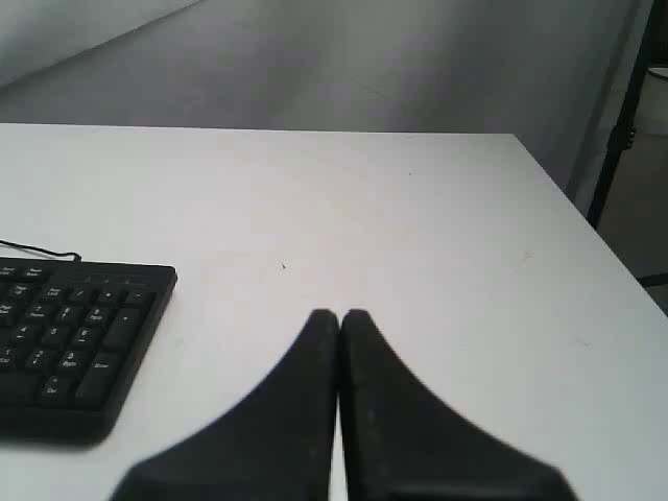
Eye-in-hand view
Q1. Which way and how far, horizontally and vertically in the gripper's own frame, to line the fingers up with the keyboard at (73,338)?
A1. Left 167 millimeters and down 109 millimeters

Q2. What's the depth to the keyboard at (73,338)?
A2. 334 millimeters

